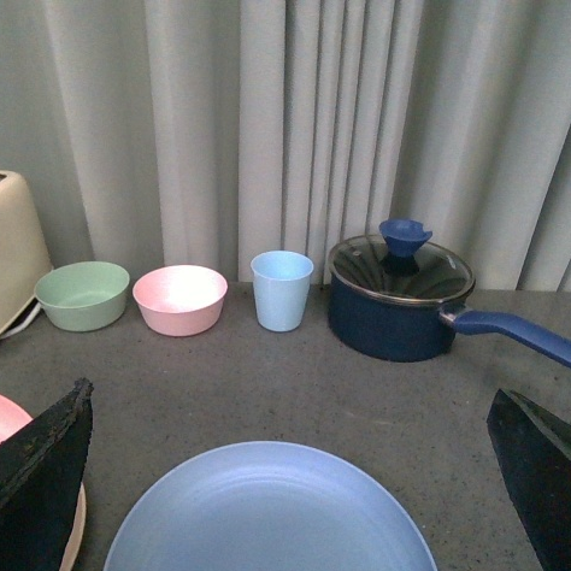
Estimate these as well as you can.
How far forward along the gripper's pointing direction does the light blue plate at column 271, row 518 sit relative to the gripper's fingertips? Roughly 15.9 cm
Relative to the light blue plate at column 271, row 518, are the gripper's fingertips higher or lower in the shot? Higher
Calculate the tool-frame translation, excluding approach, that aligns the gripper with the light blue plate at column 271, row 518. 1.0 cm right; 26.8 cm down
